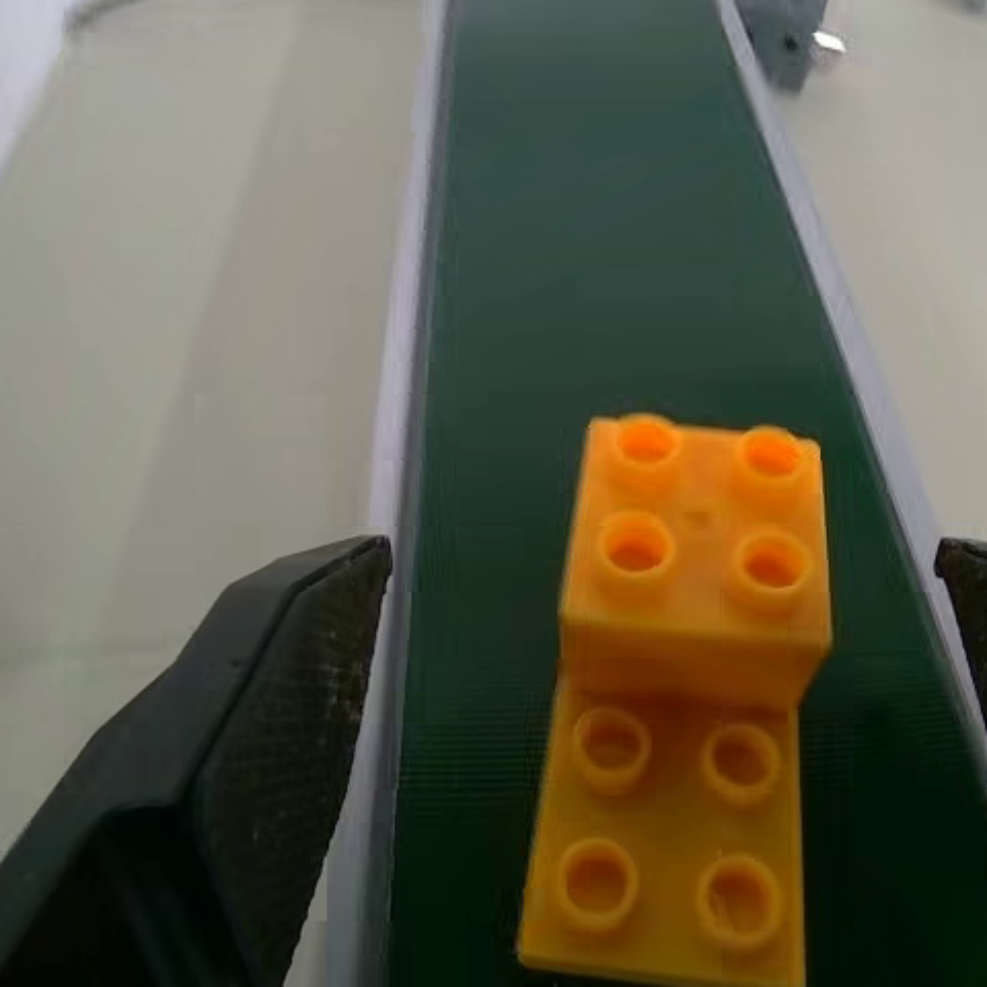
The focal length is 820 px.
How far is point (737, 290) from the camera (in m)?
0.143
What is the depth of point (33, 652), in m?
0.193
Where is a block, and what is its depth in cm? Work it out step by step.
Position in the image: (685, 689)
Opposite edges: (557, 689), (796, 713)
Apparent size = sqrt((796 - 557)^2 + (713 - 689)^2) = 240 px
Actual size: about 2.6 cm
Depth = focal length * actual size / apparent size = 820 * 2.6 / 240 = 8.9 cm
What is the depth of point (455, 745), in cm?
9.7
